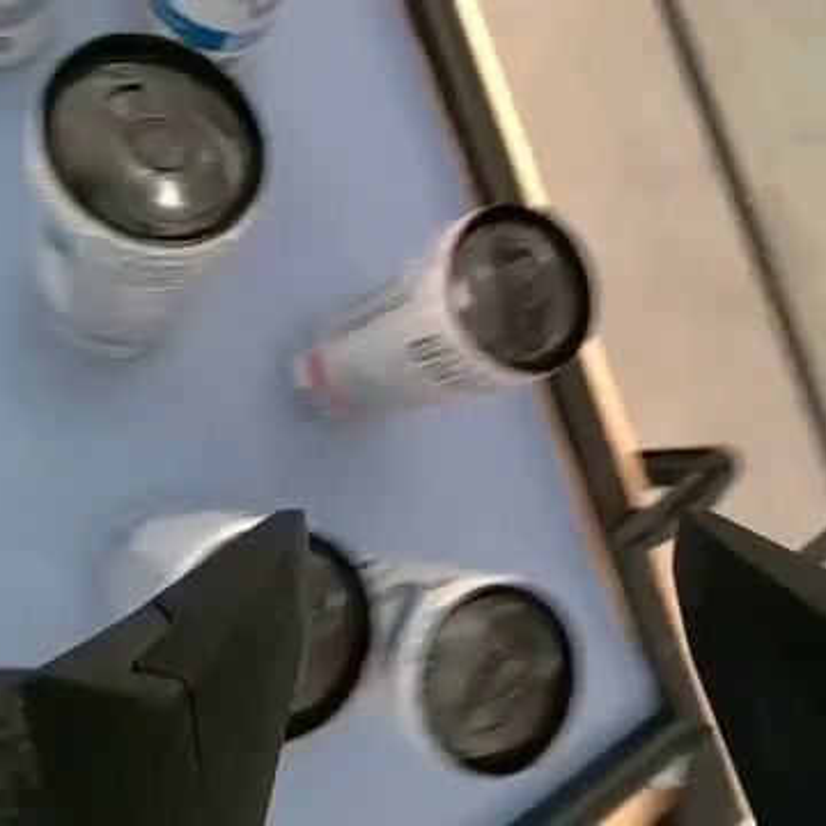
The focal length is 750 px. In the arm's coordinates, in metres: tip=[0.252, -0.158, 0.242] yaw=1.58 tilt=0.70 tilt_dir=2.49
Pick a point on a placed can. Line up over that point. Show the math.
Placed can: pixel (476, 324)
Where the gripper would land: (205, 545)
Gap right in the image ≈ 0.051 m
Gap up in the image ≈ 0.066 m
Image right, in the arm's axes = (cos(yaw), sin(yaw)) = (cos(1.58), sin(1.58)) = (-0.009, 1.000)
Image up, in the arm's axes = (-sin(yaw), cos(yaw)) = (-1.000, -0.009)
Move = gap right · image right + gap up · image up = 0.051 · (-0.009, 1.000) + 0.066 · (-1.000, -0.009) = (-0.066, 0.050) m
Target = tip + move = (0.252, -0.158) + (-0.066, 0.050) = (0.186, -0.108) m
Distance to move = √((-0.066)² + 0.050²) = 0.083 m
Lined up before moving (within 0.02 m)? 0.083 ≥ 0.02, so no
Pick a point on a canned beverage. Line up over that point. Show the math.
Canned beverage: pixel (143, 141)
Where the gripper would land: (205, 545)
Gap right in the image ≈ -0.046 m
Gap up in the image ≈ 0.100 m
Image right, in the arm's axes = (cos(yaw), sin(yaw)) = (cos(1.58), sin(1.58)) = (-0.009, 1.000)
Image up, in the arm's axes = (-sin(yaw), cos(yaw)) = (-1.000, -0.009)
Move = gap right · image right + gap up · image up = -0.046 · (-0.009, 1.000) + 0.100 · (-1.000, -0.009) = (-0.100, -0.047) m
Target = tip + move = (0.252, -0.158) + (-0.100, -0.047) = (0.152, -0.205) m
Distance to move = √((-0.100)² + (-0.047)²) = 0.110 m
Lined up before moving (within 0.02 m)? 0.110 ≥ 0.02, so no
